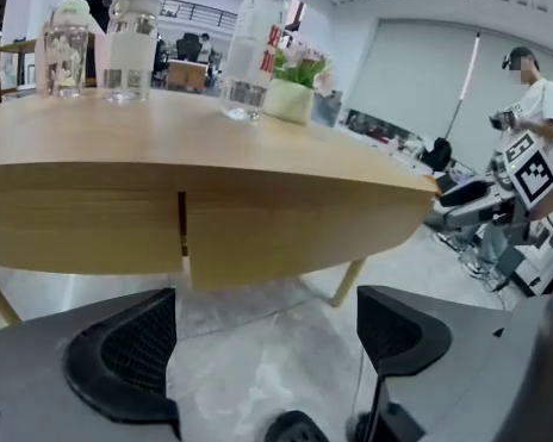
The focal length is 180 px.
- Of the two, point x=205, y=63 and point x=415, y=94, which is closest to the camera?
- point x=415, y=94
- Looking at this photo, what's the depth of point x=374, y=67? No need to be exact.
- approximately 7 feet
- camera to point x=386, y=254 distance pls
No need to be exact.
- approximately 3 feet
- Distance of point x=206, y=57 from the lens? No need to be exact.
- approximately 12 feet
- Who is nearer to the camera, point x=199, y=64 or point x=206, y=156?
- point x=206, y=156
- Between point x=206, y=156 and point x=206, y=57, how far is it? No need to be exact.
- approximately 19 feet
